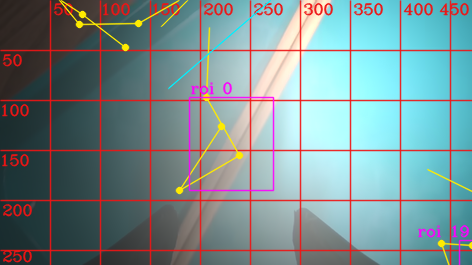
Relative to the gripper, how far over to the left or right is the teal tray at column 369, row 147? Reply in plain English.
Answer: That's 3.0 inches right.
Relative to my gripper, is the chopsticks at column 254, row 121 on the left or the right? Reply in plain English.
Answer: The chopsticks at column 254, row 121? right.
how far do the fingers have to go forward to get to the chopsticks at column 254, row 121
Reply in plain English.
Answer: Approximately 2.1 inches.
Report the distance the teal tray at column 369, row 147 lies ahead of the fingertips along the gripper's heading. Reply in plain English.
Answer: 1.9 inches ahead.
